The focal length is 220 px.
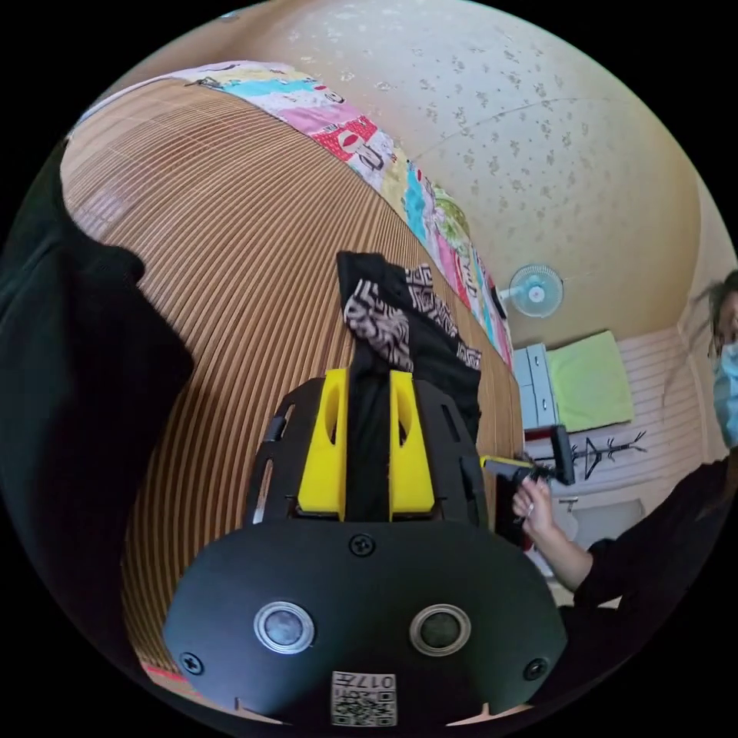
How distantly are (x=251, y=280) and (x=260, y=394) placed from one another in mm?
131

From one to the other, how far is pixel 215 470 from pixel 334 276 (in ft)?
0.968

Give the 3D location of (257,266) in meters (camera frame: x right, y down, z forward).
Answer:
(-0.136, -0.133, 0.217)

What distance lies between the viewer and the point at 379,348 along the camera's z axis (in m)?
0.299

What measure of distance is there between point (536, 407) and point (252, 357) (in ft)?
9.100

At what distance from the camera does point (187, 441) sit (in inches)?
5.56

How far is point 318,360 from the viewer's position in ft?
0.851

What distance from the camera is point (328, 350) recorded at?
27.5 centimetres

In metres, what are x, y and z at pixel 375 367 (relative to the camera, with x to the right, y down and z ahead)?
(0.006, -0.014, 0.301)

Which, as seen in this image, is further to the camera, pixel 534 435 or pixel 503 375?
pixel 534 435

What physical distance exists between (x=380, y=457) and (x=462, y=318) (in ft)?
2.133

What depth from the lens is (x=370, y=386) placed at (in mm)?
296

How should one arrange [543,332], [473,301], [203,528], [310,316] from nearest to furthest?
1. [203,528]
2. [310,316]
3. [473,301]
4. [543,332]

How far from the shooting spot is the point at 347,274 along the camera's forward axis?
0.986 feet

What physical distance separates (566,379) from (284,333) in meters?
3.096

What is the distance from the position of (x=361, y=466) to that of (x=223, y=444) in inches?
6.61

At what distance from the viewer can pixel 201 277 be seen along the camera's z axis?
0.548ft

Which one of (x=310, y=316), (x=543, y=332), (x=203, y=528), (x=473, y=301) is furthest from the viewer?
(x=543, y=332)

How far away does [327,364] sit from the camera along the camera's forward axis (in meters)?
0.268

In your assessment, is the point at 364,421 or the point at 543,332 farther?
the point at 543,332

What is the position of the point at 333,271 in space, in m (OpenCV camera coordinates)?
(-0.058, -0.163, 0.308)

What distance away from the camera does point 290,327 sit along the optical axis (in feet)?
0.794

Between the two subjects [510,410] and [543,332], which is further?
[543,332]
